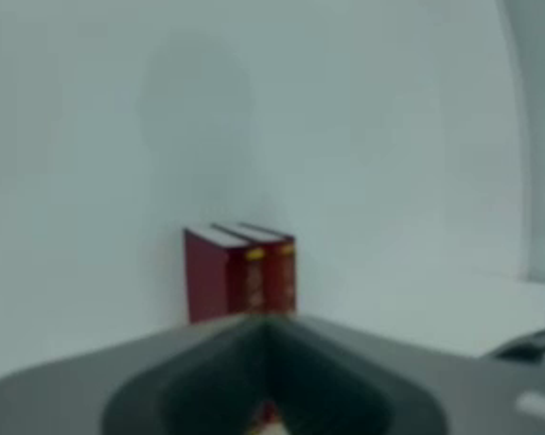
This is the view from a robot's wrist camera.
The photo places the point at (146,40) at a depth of thirty-eight centimetres.
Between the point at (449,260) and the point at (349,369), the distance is one hundred twelve centimetres.
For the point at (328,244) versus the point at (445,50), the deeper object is the point at (445,50).
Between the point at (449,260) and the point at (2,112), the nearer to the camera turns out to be the point at (2,112).
